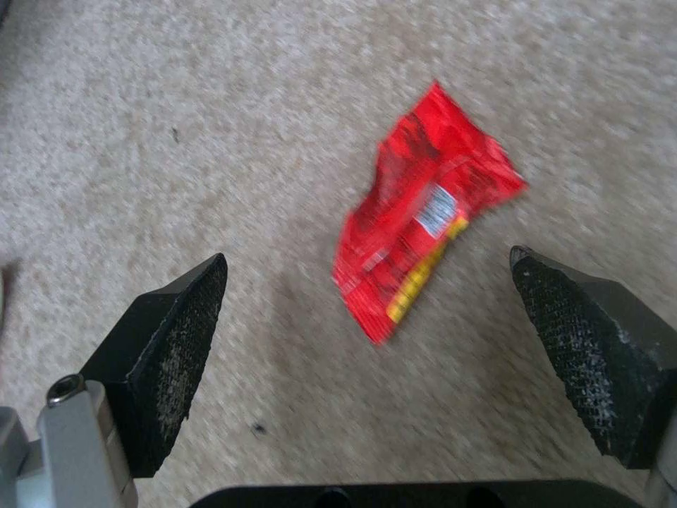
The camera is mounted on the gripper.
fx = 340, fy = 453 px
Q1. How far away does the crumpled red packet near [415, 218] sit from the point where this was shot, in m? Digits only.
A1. 0.127

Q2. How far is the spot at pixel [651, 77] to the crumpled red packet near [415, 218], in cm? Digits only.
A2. 9.9

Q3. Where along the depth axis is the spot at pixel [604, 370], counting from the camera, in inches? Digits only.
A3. 3.1

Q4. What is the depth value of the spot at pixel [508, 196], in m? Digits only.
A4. 0.129

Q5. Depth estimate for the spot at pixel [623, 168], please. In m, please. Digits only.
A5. 0.125

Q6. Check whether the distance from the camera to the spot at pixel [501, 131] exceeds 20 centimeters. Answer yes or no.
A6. No.

